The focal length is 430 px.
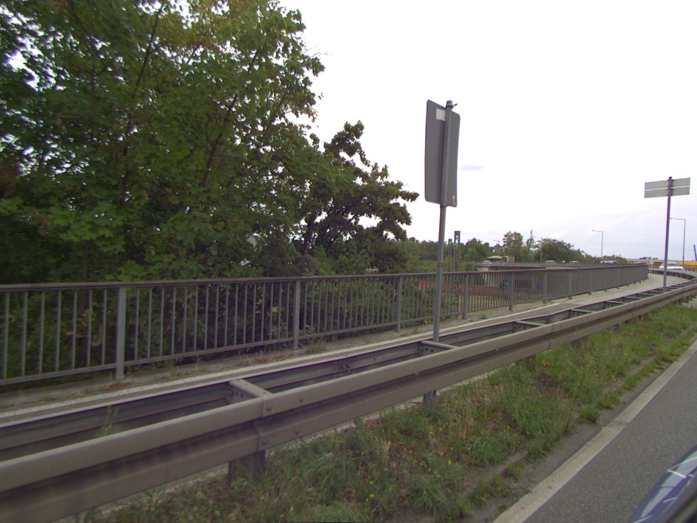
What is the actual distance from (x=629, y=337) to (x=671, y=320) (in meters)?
3.28

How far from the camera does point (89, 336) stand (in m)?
8.18

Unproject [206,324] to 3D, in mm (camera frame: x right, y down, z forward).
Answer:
(-2616, 1109, 7886)

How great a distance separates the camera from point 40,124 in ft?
21.2

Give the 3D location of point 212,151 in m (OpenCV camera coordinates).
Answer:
(-1.99, -1.55, 6.24)

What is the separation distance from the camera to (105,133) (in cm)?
624

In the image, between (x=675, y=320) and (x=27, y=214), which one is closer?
(x=27, y=214)

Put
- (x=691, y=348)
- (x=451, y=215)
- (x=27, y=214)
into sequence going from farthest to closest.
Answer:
(x=691, y=348) > (x=27, y=214) > (x=451, y=215)

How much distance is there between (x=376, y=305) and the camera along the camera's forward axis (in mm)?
7980

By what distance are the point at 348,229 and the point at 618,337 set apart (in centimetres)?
656

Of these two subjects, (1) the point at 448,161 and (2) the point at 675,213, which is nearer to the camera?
(1) the point at 448,161

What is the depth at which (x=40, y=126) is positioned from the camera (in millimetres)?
6489

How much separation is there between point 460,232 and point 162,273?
2663cm

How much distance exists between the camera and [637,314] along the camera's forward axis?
27.1 feet

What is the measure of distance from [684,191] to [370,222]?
327 inches

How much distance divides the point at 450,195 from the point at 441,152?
403 millimetres

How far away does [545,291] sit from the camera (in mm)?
12770

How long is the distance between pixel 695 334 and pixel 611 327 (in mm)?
2912

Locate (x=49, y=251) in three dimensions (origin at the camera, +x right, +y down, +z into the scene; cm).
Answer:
(-475, -15, 671)

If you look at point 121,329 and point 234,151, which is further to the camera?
point 121,329

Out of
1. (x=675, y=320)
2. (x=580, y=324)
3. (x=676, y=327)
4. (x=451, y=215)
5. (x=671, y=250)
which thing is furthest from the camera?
(x=671, y=250)

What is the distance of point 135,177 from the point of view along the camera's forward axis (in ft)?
23.1

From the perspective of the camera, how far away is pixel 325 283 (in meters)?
8.02
